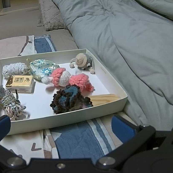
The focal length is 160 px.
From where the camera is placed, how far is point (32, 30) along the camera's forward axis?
83.4 cm

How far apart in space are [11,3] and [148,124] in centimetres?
147.8

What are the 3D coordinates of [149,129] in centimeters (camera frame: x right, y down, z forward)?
(3.6, 2.4, 8.2)

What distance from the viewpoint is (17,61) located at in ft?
1.57

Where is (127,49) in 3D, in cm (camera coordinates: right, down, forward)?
(11.9, -10.3, 42.5)

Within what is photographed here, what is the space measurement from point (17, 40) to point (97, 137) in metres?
0.58

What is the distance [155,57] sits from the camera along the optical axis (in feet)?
1.12

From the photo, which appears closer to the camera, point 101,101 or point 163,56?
point 163,56

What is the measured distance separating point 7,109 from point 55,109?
0.11 meters

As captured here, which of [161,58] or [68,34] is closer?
[161,58]

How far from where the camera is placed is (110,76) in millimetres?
444

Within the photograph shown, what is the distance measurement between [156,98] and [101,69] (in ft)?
0.70

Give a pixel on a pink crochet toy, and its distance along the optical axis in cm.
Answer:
(69, 79), 42.5 cm

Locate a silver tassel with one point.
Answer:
(9, 102)

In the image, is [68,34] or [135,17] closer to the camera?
[135,17]

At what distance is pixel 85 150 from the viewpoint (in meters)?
0.30

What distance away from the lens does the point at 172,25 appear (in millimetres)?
474

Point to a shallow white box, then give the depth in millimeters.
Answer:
[114, 107], 377 millimeters

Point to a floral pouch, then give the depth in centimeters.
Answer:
(43,68), 45.9 centimeters

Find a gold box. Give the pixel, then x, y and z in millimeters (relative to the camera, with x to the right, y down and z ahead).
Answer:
(20, 83), at (-179, -6, 399)

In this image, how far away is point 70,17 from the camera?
2.316ft

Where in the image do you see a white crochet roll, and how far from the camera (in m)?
[14,68], 0.433 m

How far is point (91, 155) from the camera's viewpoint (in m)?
0.29
